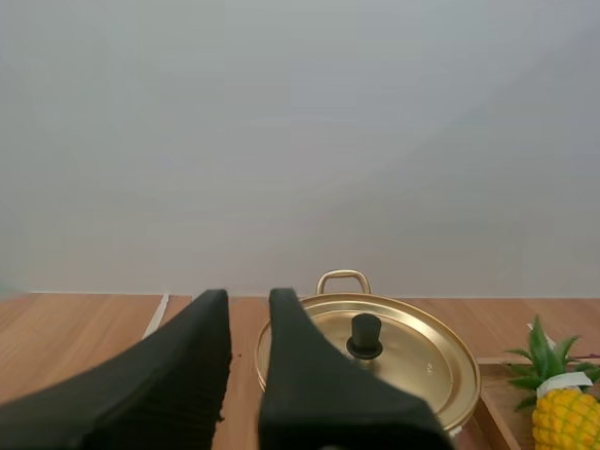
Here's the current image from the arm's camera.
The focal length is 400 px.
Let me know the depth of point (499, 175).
0.473 m.
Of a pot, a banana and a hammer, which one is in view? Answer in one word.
Pot
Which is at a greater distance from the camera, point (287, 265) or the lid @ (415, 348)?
Point (287, 265).
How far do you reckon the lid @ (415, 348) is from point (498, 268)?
0.265 m.
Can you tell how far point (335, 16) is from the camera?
0.402 m.
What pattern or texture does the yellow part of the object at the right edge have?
It has a bumpy, segmented surface like the skin of a pineapple.
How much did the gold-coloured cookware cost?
Can't tell from the photo.
